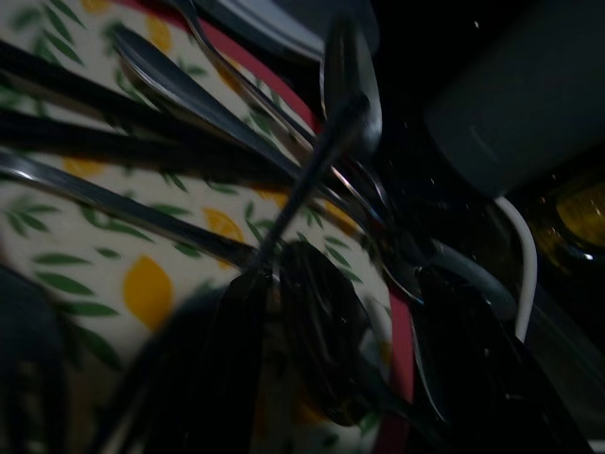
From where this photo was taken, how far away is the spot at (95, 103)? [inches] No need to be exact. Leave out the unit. 5
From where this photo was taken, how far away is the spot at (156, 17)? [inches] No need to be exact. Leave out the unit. 6
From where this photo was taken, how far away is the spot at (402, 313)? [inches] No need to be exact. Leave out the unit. 6
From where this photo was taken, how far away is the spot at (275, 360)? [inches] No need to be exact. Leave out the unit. 4
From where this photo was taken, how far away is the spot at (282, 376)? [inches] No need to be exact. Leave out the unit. 4
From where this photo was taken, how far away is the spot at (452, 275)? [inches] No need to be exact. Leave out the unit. 4
